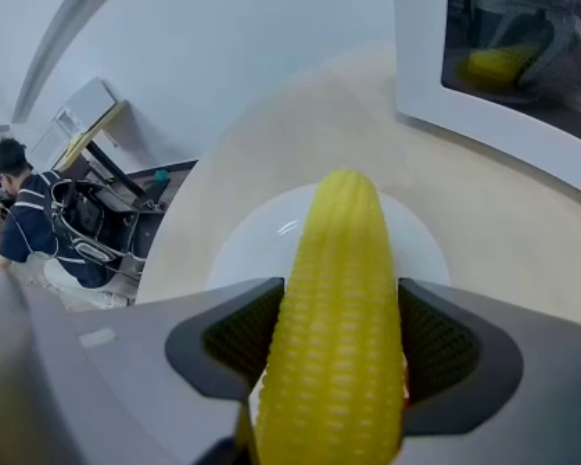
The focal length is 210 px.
**Question:** What's the depth to the white plate at (244, 243) in cm?
**Answer:** 16.8

**Question:** Estimate the camera's range to pixel (504, 67). I need it in cm.
**Answer:** 6.0

**Question:** Which of pixel (212, 60) or the yellow corn cob at (332, 318) is the shorter distance from the camera?
**Answer:** yellow corn cob at (332, 318)

